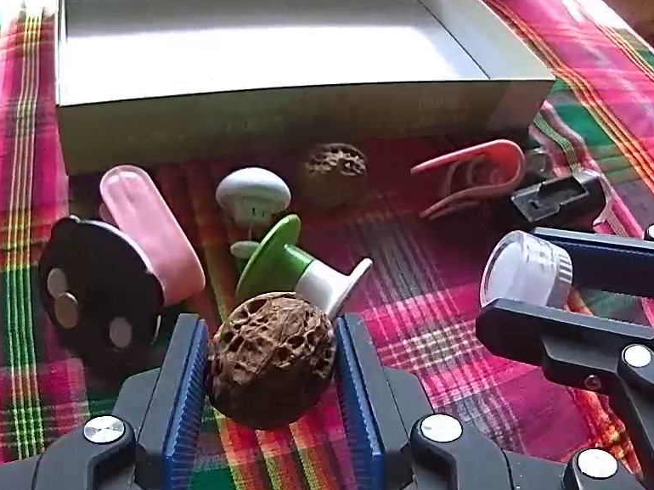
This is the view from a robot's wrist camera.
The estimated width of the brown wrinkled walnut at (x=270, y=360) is 2.6 cm.
